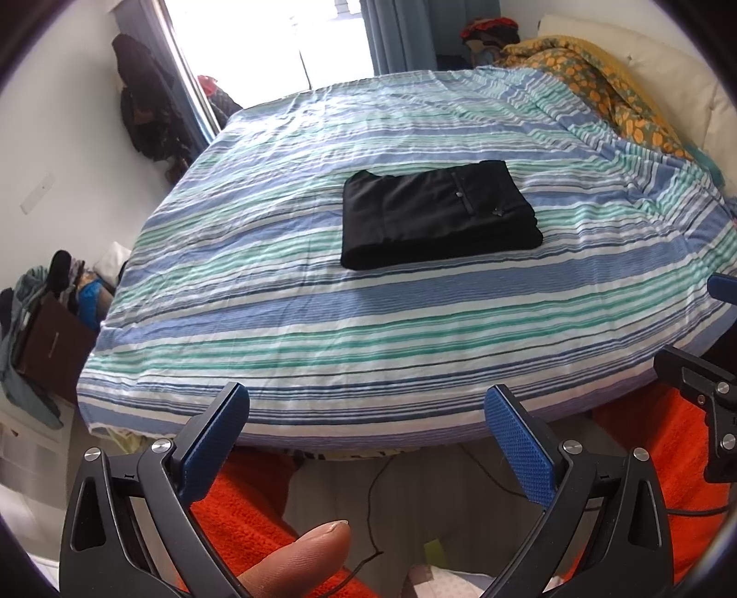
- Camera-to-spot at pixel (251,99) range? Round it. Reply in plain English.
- Somewhere near 226 cm.
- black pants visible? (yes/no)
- yes
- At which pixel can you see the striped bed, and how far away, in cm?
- (368,322), 35 cm
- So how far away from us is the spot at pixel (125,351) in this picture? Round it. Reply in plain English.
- Roughly 42 cm from the viewpoint.
